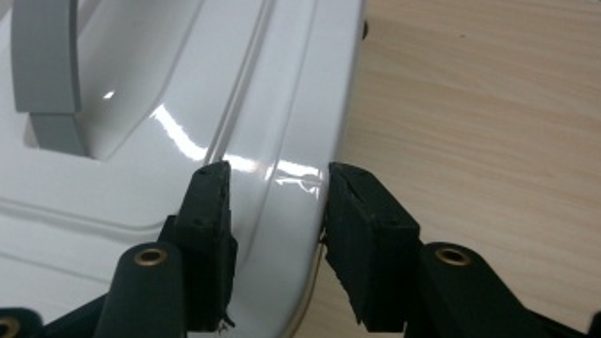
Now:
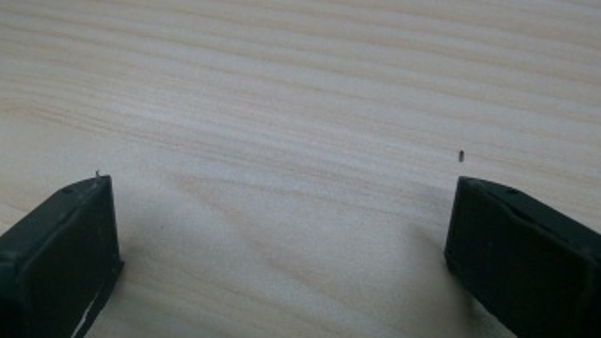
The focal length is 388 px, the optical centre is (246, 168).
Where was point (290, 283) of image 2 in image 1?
out of view
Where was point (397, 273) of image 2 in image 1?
out of view
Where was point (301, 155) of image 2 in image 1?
out of view
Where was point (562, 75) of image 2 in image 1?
out of view
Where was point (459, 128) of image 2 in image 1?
out of view
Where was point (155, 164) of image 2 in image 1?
out of view
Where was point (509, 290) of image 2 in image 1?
on the gripper
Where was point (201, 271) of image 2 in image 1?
out of view
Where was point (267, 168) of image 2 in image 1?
out of view
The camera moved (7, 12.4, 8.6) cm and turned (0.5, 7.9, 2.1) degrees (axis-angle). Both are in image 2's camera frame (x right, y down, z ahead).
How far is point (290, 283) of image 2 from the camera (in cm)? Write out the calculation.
Same point in image 1: out of view, so can't triangulate
Estimated depth ~ 9.6 cm
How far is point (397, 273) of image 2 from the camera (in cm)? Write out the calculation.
Same point in image 1: out of view, so can't triangulate
Estimated depth ~ 9.7 cm
